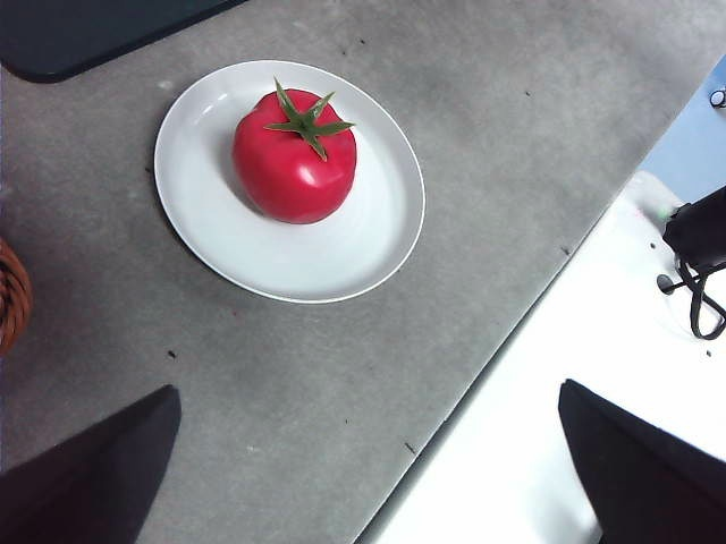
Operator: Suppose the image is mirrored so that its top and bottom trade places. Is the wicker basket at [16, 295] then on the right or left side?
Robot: left
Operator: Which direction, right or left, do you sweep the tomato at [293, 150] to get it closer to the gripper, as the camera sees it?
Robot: right
